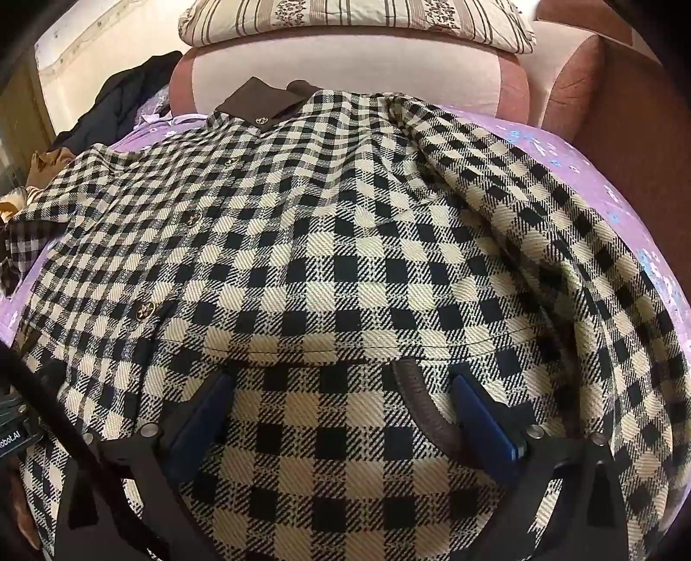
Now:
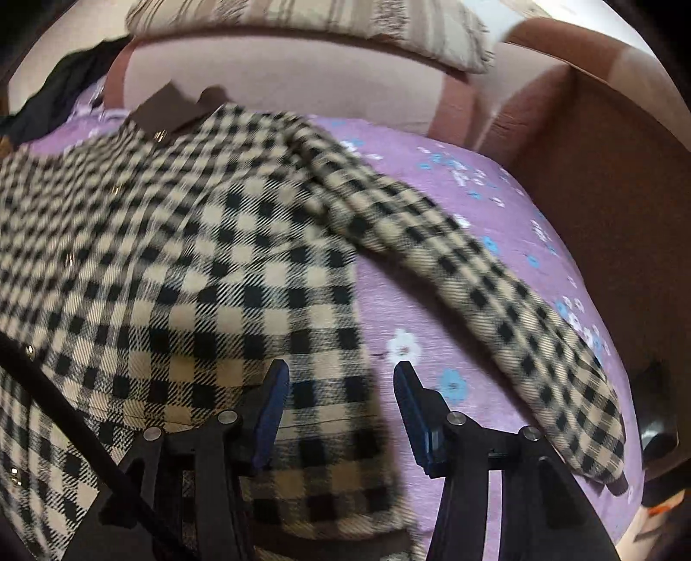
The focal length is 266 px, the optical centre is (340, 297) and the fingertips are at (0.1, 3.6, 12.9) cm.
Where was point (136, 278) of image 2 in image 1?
[301, 219]
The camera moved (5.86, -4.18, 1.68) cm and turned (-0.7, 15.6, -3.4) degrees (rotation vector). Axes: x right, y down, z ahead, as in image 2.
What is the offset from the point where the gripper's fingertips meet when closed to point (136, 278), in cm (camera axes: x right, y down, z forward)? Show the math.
Match in image 1: (301, 219)
Lens distortion: too large to triangulate
Estimated depth ≈ 13.5 cm
Right of the camera ≈ -13.2 cm
Down from the camera ≈ -1.2 cm
From the fingertips = (right, down, depth) − fingertips = (-13.2, -1.2, 13.5) − (0.1, 3.6, 12.9) = (-13.3, -4.8, 0.6) cm
If I closed now, would that point be between the fingertips? no
